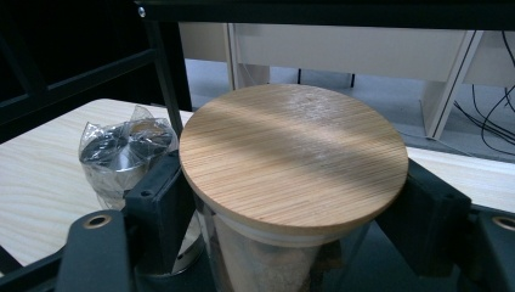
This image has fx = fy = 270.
Depth to the round wooden lid at (x=292, y=151), please. No need to be exact.
6 centimetres
Planning a pinch grasp on the round wooden lid at (x=292, y=151): how wide is it? No need to be exact.
6 centimetres
Roughly how far is the round wooden lid at (x=292, y=151) from the metal lid at (x=122, y=151) in the actual scene? No need to be exact.
12 centimetres
